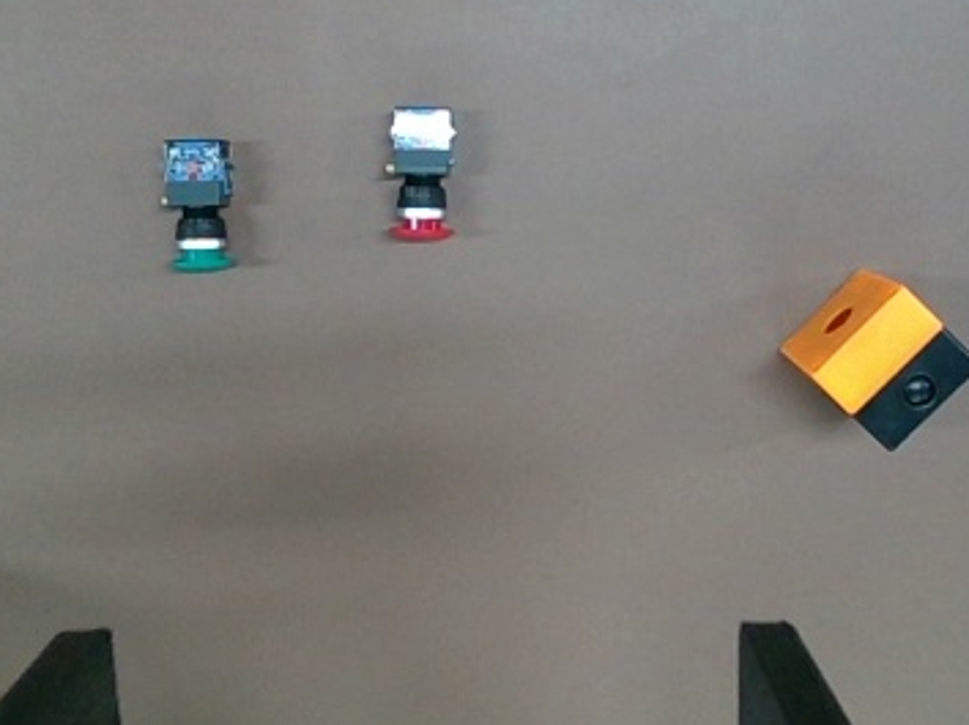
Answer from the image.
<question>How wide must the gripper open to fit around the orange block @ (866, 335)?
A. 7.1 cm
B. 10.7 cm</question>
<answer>A.</answer>
